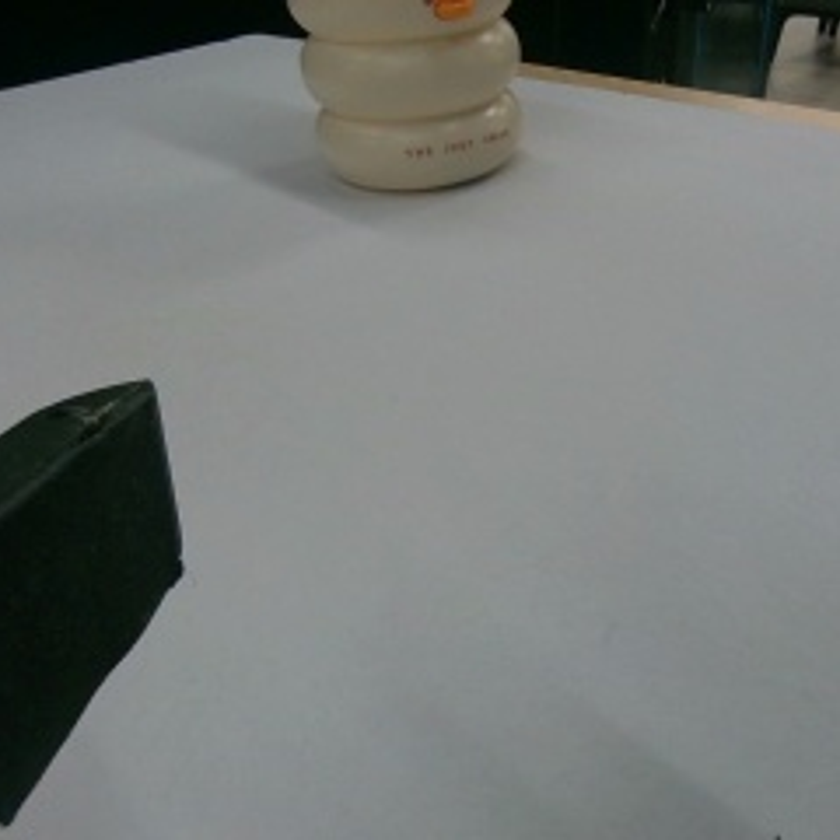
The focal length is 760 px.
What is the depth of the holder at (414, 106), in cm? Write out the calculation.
True span ~ 9.2 cm
Edge pixels: (313, 96), (512, 96)
Span in the image = 512 - 313 = 199 px
Depth = focal length * true span / span in the image = 760 * 9.2 / 199 = 35.1 cm
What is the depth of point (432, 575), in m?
0.17
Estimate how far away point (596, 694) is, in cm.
14.6
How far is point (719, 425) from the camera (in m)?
0.21
